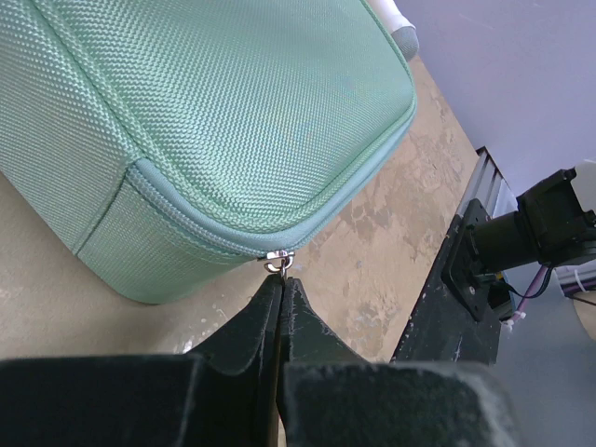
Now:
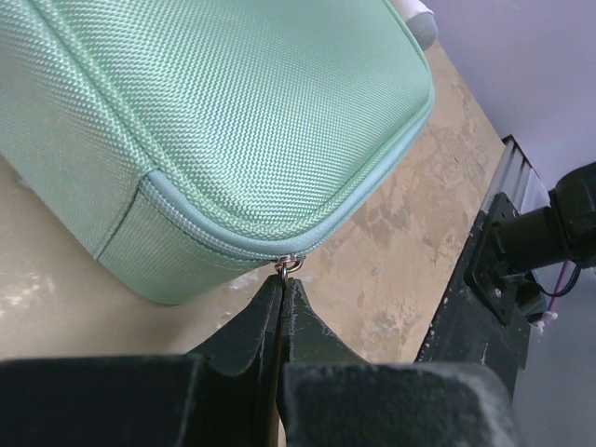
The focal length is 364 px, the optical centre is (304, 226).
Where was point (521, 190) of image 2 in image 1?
[493, 198]
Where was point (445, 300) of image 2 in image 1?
[423, 295]
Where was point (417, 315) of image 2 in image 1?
[398, 307]
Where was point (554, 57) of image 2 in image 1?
[524, 76]
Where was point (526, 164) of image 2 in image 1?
[498, 174]
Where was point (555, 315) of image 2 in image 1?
[523, 314]
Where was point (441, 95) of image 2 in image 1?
[421, 105]
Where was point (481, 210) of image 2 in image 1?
[457, 214]
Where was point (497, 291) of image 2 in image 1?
[471, 288]
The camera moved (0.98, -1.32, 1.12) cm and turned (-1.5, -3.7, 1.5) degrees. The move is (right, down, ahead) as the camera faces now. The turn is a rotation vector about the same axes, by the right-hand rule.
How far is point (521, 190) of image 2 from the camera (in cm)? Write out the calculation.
In image 1: (493, 198)
Lens distortion: small
Corrected for the turn = (493, 198) rotated by (1.5, 3.7, -1.5) degrees = (523, 182)
Shift in y = 182 − 190 = -8 px, too small to triangulate
Depth ≈ 56.5 cm
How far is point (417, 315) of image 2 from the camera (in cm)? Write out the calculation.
In image 1: (398, 307)
Lens distortion: small
Corrected for the turn = (398, 307) rotated by (1.5, 3.7, -1.5) degrees = (425, 296)
Shift in y = 296 − 315 = -19 px
Pixels from centre = 296 − 226 = 70 px
Depth = (focal length × move down − pixels from centre × move ahead) / shift = (364 × (-1.32) − 70 × 1.12) / (-19) = (-480.48 − 78.4) / (-19) = -558.88 / (-19) = 29.4 cm
